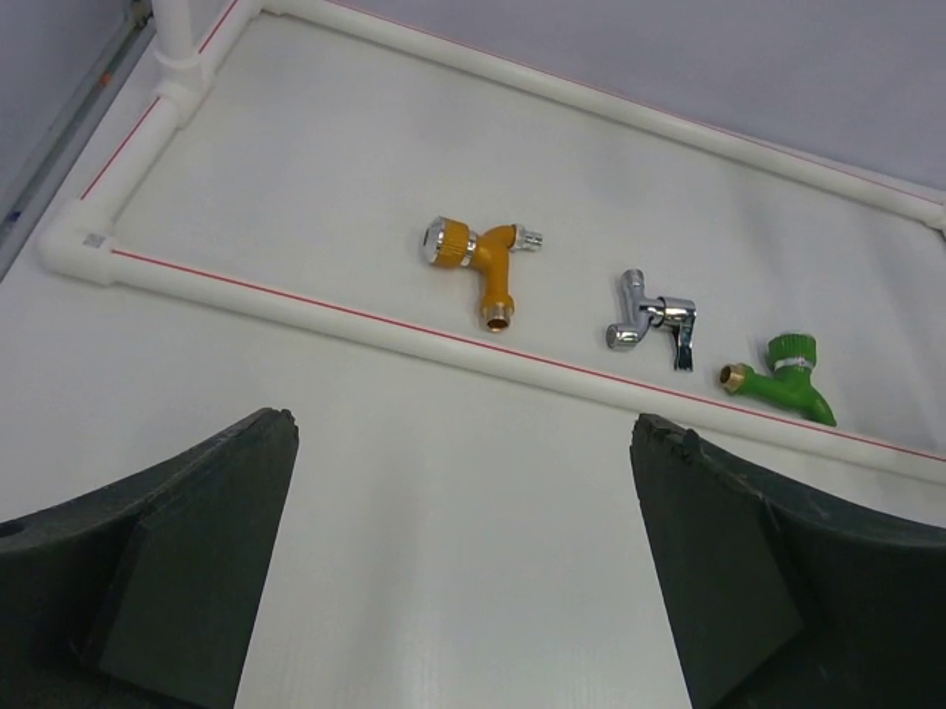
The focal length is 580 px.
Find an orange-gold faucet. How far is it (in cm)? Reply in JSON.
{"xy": [451, 244], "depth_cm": 44.9}
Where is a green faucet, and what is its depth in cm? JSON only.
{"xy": [793, 355], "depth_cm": 49.5}
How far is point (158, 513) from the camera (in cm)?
8.6
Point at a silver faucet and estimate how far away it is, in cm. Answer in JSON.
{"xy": [674, 313], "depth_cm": 49.0}
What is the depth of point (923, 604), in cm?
5.4
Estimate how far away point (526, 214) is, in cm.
53.6
